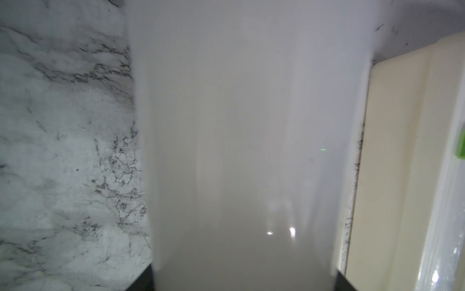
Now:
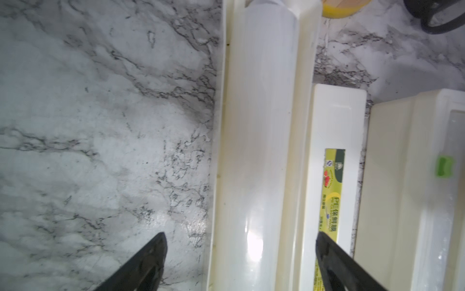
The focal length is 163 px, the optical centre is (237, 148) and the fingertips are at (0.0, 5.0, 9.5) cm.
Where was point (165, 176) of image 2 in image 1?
[105, 183]
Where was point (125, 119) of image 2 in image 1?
[32, 116]
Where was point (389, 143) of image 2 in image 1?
[393, 115]
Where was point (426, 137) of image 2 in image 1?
[446, 103]
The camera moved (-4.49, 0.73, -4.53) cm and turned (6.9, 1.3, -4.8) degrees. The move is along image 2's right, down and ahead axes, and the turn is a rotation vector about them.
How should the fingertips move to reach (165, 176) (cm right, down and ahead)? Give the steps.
In image 1: (105, 183)
Lens distortion: small
Corrected for the turn = (105, 183) rotated by (-6.9, -1.3, 4.8) degrees = (91, 193)
Disparity in x = 91 - 165 = -74 px
Pixels from centre = 91 - 237 = -146 px
Depth = (focal length * move right - pixels from centre * move ahead) / disparity = (163 * (-4.49) - (-146) * (-4.53)) / (-74) = (-731.87 - 661.38) / (-74) = -1393.25 / (-74) = 18.8 cm
Right of the camera ~ -8.4 cm
Down from the camera ~ 3.0 cm
From the fingertips = (right, down, depth) - fingertips = (-8.4, 3.0, 18.8) - (0.0, 5.0, 9.5) = (-8.4, -2.0, 9.3) cm
Between the fingers? no
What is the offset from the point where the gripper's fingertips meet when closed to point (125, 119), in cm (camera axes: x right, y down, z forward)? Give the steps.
In image 1: (32, 116)
Lens distortion: small
Corrected for the turn = (32, 116) rotated by (-6.9, -1.3, 4.8) degrees = (30, 118)
Disparity in x = 30 - 125 = -95 px
Pixels from centre = 30 - 237 = -207 px
Depth = (focal length * move right - pixels from centre * move ahead) / disparity = (163 * (-4.49) - (-207) * (-4.53)) / (-95) = (-731.87 - 937.71) / (-95) = -1669.58 / (-95) = 17.6 cm
Right of the camera ~ -12.2 cm
Down from the camera ~ -2.9 cm
From the fingertips = (right, down, depth) - fingertips = (-12.2, -2.9, 17.6) - (0.0, 5.0, 9.5) = (-12.2, -7.9, 8.1) cm
Between the fingers? no
